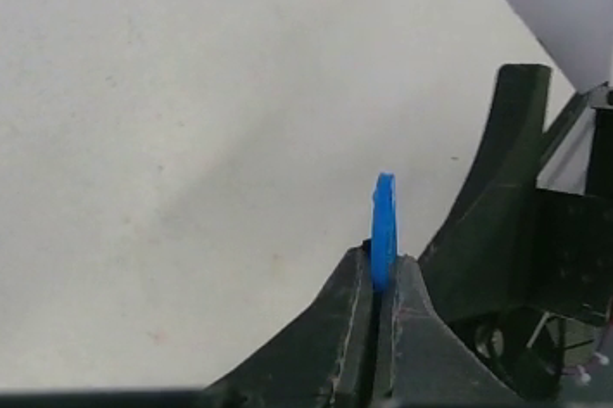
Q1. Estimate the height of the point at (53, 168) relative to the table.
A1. ~0.0 cm.

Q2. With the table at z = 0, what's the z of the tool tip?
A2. ~32.2 cm.

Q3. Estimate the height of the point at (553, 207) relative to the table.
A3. ~26.2 cm.

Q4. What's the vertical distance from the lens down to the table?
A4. ~44.4 cm.

